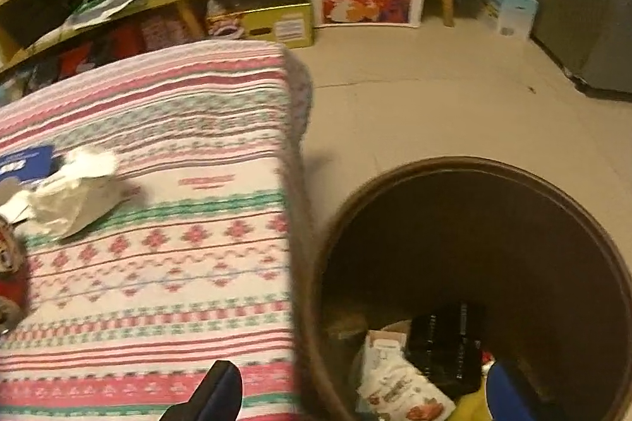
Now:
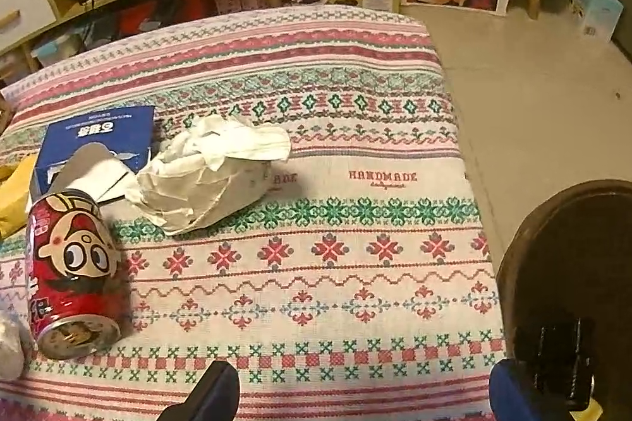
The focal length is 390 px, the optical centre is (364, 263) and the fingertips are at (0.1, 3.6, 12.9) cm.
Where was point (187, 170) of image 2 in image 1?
[57, 190]
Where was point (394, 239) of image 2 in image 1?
[205, 228]
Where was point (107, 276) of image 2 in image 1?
[11, 272]
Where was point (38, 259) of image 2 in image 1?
out of view
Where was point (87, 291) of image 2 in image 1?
out of view
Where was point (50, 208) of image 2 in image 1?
out of view
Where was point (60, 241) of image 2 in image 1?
out of view
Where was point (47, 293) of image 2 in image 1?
out of view
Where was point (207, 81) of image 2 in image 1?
[97, 120]
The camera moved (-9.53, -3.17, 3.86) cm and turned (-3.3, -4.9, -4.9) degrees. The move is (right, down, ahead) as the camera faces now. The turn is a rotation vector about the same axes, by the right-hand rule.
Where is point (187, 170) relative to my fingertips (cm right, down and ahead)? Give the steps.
Same point in image 1: (57, 190)
Lens distortion: too large to triangulate
Depth by eye ≈ 16.6 cm
Right of the camera ≈ -8.3 cm
Down from the camera ≈ -4.3 cm
From the fingertips = (right, down, depth) - fingertips = (-8.3, -4.3, 16.6) - (0.1, 3.6, 12.9) = (-8.4, -7.9, 3.7) cm
Would the fingertips close on that exact spot? no
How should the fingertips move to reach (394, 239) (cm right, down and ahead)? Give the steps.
Same point in image 1: (205, 228)
Lens distortion: too large to triangulate
Depth by eye ≈ 20.3 cm
Right of the camera = (x - centre x) * depth / focal length = (394 - 364) * 20.3 / 390 = 1.6 cm
Down from the camera = (y - centre y) * depth / focal length = (239 - 263) * 20.3 / 390 = -1.2 cm
From the fingertips = (right, down, depth) - fingertips = (1.6, -1.2, 20.3) - (0.1, 3.6, 12.9) = (1.5, -4.8, 7.4) cm
Would the fingertips close on that exact spot? no
